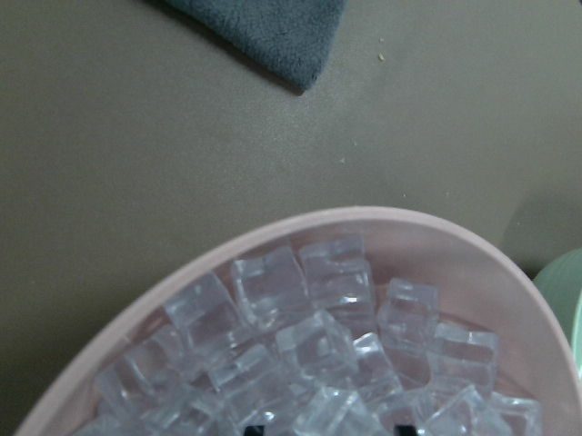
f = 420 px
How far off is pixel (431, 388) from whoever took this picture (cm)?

That's 17.2 centimeters.

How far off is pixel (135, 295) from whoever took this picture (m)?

Looks like 0.182 meters.

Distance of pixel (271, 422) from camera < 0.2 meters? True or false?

True

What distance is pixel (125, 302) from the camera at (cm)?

Around 18.0 centimeters.

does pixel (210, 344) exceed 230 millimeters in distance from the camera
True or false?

False

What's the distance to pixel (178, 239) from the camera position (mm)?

Estimated at 191 millimeters.

